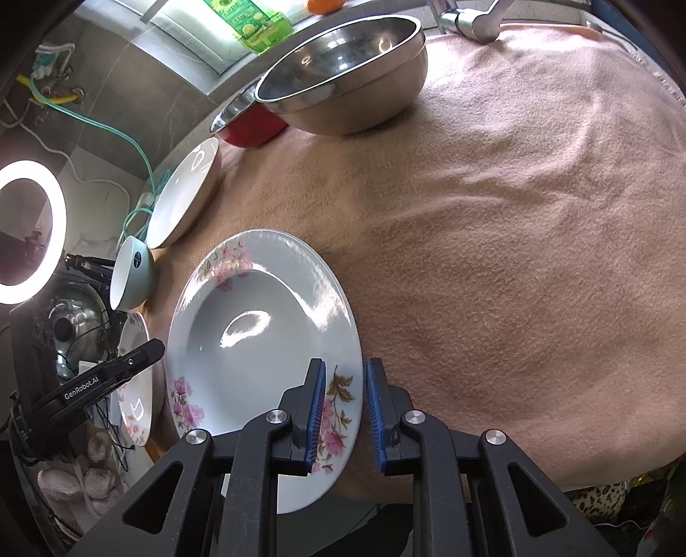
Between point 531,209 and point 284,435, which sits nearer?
point 284,435

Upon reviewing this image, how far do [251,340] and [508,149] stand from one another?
0.734 feet

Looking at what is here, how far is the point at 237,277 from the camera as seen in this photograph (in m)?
0.186

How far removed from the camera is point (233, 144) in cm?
24.5

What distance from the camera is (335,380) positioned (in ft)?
0.408

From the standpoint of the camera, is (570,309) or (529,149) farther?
(529,149)

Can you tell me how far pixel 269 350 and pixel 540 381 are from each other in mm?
164

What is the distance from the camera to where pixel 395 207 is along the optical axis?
0.159 m

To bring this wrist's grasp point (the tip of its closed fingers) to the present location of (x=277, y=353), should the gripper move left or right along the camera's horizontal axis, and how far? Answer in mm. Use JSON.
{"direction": "left", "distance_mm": 45}

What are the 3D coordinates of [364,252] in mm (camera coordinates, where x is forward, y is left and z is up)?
(161, -12, 28)

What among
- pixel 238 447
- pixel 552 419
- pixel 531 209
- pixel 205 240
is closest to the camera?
pixel 238 447

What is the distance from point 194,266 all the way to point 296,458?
0.264 meters

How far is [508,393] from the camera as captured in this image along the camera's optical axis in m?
0.107

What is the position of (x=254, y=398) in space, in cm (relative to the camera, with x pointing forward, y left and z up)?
(17.2, 6.4, -7.1)

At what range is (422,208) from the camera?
151mm

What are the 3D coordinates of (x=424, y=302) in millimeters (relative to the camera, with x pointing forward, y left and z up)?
(138, -43, -3)

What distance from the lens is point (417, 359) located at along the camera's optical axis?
133 mm

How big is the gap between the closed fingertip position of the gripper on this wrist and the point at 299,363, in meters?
0.040

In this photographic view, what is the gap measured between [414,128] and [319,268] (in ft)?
0.438

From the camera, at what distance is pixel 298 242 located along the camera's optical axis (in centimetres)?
15.2

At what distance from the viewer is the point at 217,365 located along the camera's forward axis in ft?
0.643

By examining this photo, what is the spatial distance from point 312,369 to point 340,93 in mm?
154

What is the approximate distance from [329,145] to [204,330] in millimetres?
191

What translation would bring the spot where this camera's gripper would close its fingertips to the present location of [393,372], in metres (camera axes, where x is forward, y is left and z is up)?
(0.006, -0.025, -0.003)

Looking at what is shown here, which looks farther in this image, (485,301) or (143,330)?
(143,330)

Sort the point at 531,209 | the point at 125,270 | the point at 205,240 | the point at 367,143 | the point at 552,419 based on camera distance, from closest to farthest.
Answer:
the point at 552,419 < the point at 531,209 < the point at 367,143 < the point at 205,240 < the point at 125,270

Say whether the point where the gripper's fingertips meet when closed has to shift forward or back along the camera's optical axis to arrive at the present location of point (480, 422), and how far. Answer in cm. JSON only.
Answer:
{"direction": "back", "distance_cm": 1.9}
